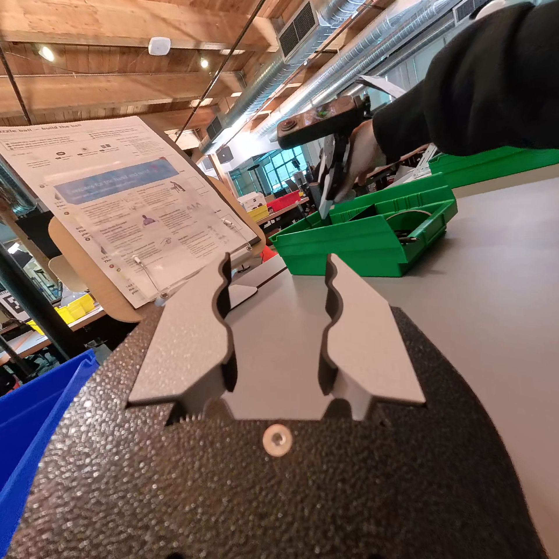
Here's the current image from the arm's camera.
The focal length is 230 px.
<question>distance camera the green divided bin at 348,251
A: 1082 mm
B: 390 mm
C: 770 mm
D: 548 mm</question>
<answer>B</answer>
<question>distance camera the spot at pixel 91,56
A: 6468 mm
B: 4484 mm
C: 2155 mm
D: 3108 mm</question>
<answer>D</answer>
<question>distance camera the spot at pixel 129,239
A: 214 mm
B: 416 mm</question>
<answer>B</answer>
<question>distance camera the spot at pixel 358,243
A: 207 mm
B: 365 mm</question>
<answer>B</answer>
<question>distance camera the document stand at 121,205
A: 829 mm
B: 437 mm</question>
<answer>B</answer>
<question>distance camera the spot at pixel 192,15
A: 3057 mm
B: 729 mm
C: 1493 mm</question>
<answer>A</answer>
